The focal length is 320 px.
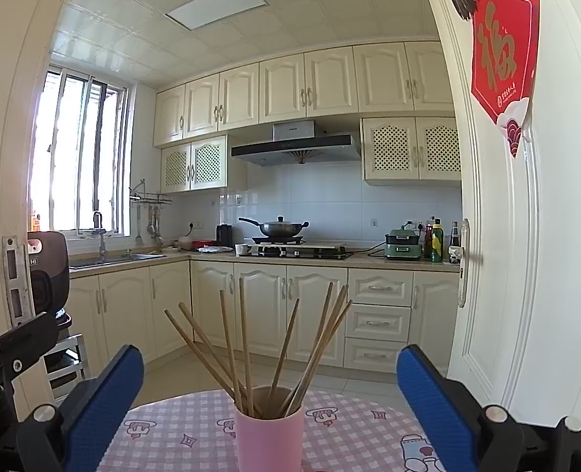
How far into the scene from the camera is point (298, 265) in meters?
2.03

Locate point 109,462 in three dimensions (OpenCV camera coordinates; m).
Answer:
(-0.232, 0.294, 0.283)

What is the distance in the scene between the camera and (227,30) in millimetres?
1809

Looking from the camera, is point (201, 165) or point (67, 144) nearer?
point (67, 144)

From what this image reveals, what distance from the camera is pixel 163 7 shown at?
56.79 inches

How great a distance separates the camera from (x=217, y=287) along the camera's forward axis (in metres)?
2.26

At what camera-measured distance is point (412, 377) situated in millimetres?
95

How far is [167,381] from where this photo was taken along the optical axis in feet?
5.88

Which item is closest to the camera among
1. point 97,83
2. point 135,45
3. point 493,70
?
point 493,70

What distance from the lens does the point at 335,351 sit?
1954mm

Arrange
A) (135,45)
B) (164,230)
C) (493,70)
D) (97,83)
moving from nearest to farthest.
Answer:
(493,70) → (135,45) → (97,83) → (164,230)

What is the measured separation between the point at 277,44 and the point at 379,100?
0.85 metres

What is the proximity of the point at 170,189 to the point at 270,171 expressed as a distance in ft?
3.04

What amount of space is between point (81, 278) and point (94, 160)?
1204mm

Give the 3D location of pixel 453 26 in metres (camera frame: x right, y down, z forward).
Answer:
(0.494, -0.630, 0.702)

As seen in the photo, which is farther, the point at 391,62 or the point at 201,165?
the point at 201,165

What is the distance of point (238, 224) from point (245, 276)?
0.73 m

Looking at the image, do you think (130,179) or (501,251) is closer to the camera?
(501,251)

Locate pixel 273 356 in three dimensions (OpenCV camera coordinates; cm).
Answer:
(-11.3, 84.7, 212.8)

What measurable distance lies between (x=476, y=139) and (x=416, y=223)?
63.15 inches

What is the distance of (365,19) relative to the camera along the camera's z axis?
167.7 cm

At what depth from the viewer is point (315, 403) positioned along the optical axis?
49.1cm

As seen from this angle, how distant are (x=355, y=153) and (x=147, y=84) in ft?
6.49
